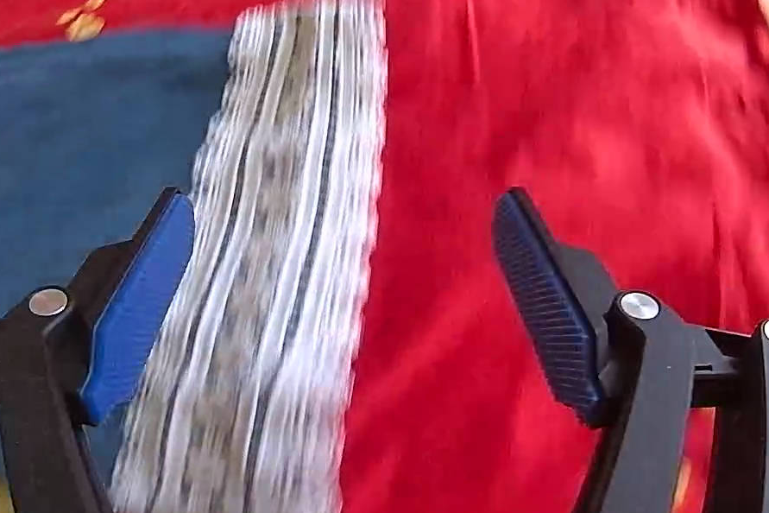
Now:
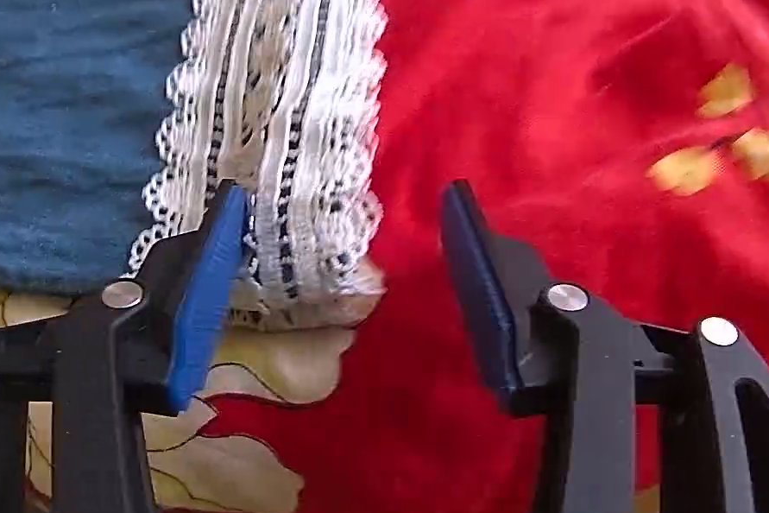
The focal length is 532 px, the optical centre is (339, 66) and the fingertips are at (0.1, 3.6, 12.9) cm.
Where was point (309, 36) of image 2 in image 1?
[290, 291]
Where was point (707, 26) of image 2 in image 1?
[731, 288]
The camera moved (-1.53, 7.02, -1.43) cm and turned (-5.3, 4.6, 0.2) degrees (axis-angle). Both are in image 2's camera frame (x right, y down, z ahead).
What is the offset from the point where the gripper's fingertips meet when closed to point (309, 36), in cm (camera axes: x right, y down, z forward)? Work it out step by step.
Same point in image 1: (290, 291)
Lens distortion: too large to triangulate
Estimated depth ≈ 16.4 cm
Right of the camera = (x - centre x) * depth / focal length = (309 - 339) * 16.4 / 532 = -0.9 cm
Down from the camera = (y - centre y) * depth / focal length = (36 - 66) * 16.4 / 532 = -0.9 cm
Offset = (right, down, depth) - fingertips = (-0.9, -0.9, 16.4) - (0.1, 3.6, 12.9) = (-1.0, -4.5, 3.5) cm
If I closed now, would that point be between the fingertips? no
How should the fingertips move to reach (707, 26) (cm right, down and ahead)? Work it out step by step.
Same point in image 1: (731, 288)
Lens distortion: too large to triangulate
Estimated depth ≈ 14.5 cm
Right of the camera ≈ 12.2 cm
Down from the camera ≈ -1.3 cm
Offset = (right, down, depth) - fingertips = (12.2, -1.3, 14.5) - (0.1, 3.6, 12.9) = (12.1, -4.9, 1.6) cm
If I closed now, would that point be between the fingertips? no
